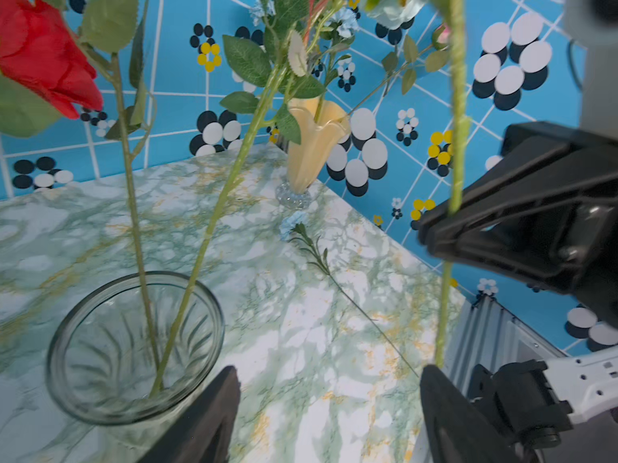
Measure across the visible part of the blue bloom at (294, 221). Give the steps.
Real size ~ 7.0 cm
Edge pixels: (280, 236), (303, 212)
Size in pixels = sqrt((303 - 280)**2 + (236 - 212)**2) = 33 px
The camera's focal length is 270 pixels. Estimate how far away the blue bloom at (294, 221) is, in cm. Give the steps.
Depth = focal length * real size / size in pixels = 270 * 7.0 / 33 = 57.3 cm
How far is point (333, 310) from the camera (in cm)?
51.5
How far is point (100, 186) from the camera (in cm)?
52.1
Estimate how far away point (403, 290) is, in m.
0.620
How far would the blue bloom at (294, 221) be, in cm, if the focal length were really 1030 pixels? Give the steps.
Depth = focal length * real size / size in pixels = 1030 * 7.0 / 33 = 218.5 cm
